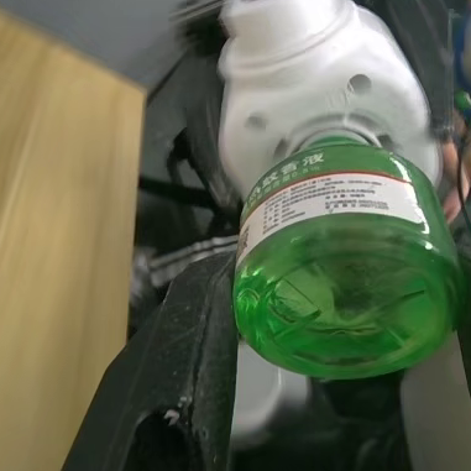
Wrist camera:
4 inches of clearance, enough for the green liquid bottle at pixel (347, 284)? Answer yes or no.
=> yes
